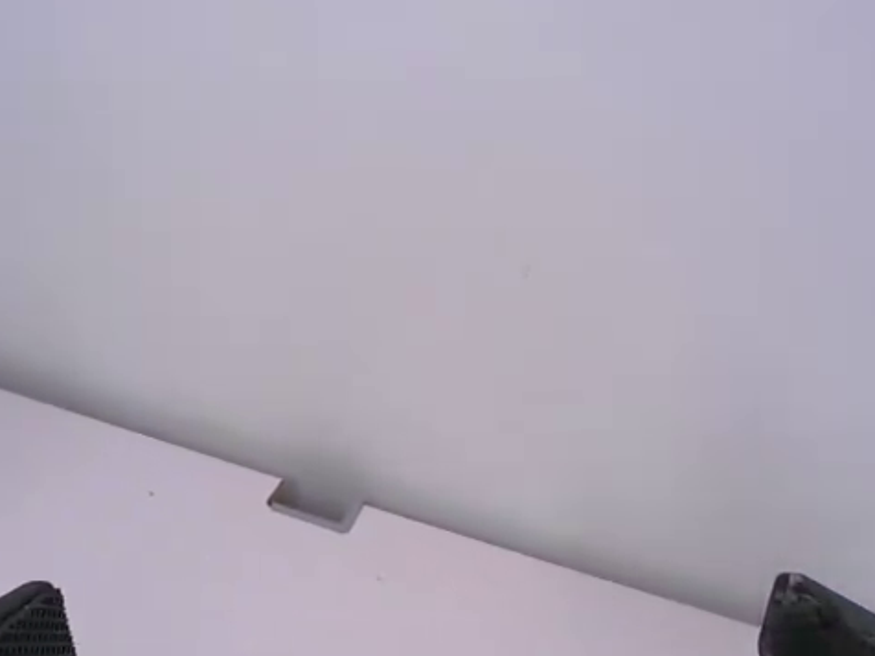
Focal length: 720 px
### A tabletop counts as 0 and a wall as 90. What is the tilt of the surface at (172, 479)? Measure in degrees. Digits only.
0

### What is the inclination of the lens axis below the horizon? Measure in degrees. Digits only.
30

